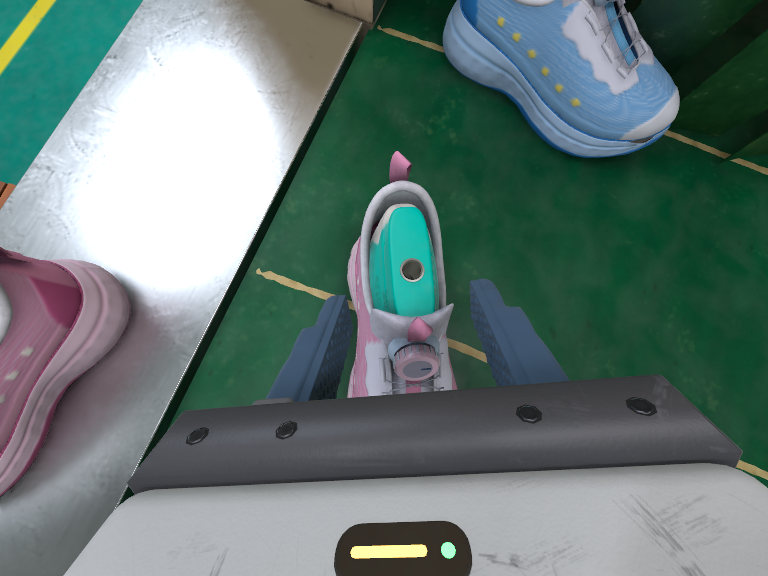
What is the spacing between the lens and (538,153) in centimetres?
35.3

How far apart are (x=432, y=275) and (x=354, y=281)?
102 mm

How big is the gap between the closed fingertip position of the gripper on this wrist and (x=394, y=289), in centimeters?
2.9

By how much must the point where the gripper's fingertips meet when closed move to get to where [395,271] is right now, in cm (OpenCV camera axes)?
(-0.6, -1.8, 2.9)

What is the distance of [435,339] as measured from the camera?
201 mm

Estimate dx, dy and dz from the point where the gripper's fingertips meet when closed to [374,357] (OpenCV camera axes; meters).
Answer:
(-0.019, 0.038, 0.058)

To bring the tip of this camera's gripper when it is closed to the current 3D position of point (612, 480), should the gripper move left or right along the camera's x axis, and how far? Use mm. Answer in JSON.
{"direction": "right", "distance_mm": 23}

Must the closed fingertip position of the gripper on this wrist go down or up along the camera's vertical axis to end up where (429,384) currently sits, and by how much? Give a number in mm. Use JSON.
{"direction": "down", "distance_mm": 58}

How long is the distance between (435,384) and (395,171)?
0.472ft

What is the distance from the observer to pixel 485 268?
1.073ft

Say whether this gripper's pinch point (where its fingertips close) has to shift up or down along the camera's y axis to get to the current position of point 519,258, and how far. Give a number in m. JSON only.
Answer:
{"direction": "up", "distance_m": 0.038}

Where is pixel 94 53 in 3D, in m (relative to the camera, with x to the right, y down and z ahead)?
(-1.095, -0.887, 1.245)

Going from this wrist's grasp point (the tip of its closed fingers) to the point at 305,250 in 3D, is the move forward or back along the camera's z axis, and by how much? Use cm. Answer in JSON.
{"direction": "forward", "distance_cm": 16.0}

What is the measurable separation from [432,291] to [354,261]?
10.9 cm

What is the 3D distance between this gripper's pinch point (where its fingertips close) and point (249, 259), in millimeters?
219

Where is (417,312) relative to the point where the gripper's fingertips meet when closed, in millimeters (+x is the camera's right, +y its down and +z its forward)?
(7, 5, 25)

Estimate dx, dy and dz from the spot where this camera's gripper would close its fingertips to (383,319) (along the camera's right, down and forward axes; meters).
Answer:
(-0.013, 0.010, 0.026)

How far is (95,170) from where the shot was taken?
0.321 meters

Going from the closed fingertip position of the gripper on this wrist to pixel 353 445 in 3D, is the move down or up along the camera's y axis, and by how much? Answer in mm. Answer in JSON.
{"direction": "down", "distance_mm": 22}

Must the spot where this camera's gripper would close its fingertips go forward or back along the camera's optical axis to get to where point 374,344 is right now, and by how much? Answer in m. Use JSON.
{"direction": "forward", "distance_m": 0.056}
